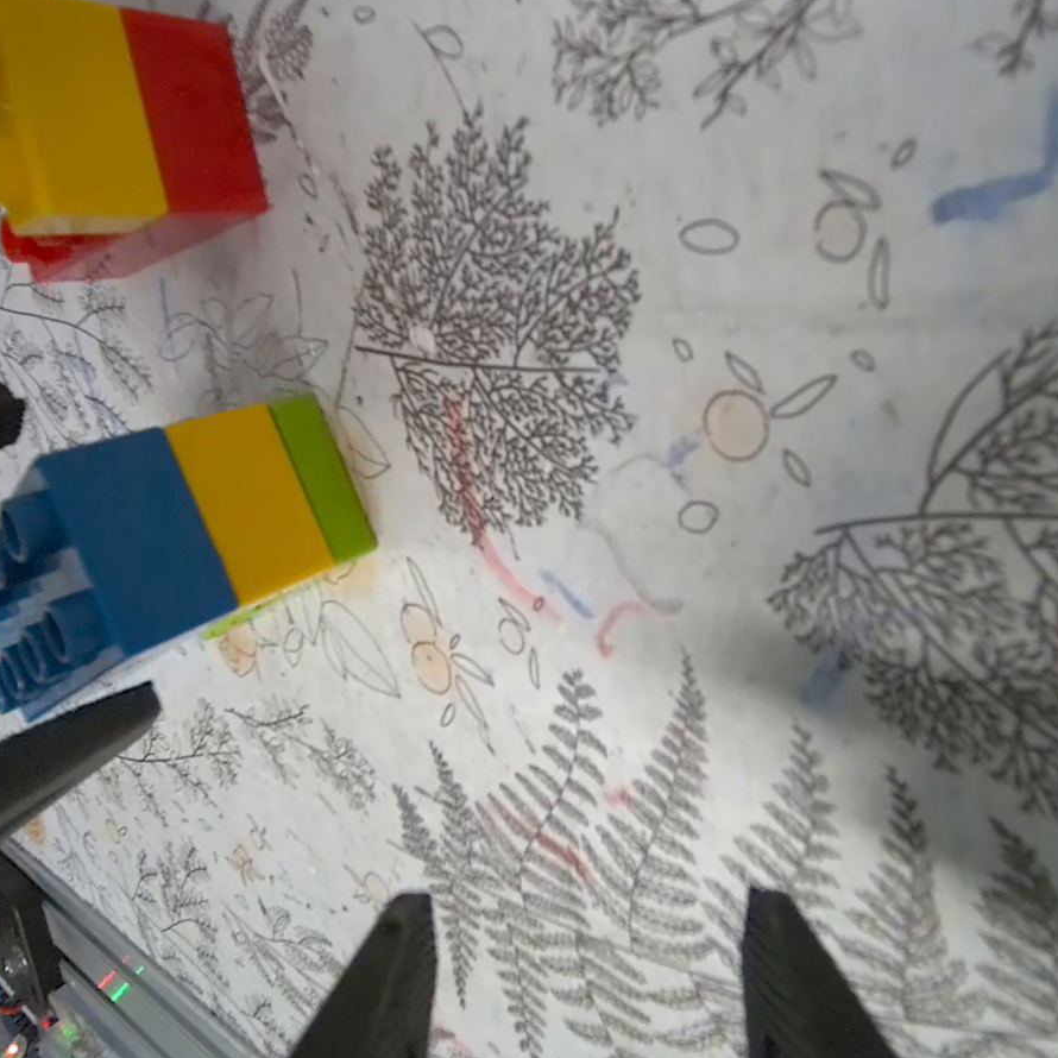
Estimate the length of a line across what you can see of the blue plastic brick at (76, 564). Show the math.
Physical size ≈ 3.1 cm
Edges: (33, 467), (121, 664)
Apparent size = √((121 − 33)² + (664 − 467)²) = 216 px
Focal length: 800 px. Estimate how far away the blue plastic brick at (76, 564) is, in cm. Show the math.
Depth = focal length × physical size / apparent size = 800 × 3.1 / 216 = 11.5 cm
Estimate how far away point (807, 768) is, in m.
0.11
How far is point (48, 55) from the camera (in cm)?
12.3
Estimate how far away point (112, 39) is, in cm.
13.0
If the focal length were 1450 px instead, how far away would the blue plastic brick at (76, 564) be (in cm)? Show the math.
Depth = focal length × physical size / apparent size = 1450 × 3.1 / 216 = 20.8 cm
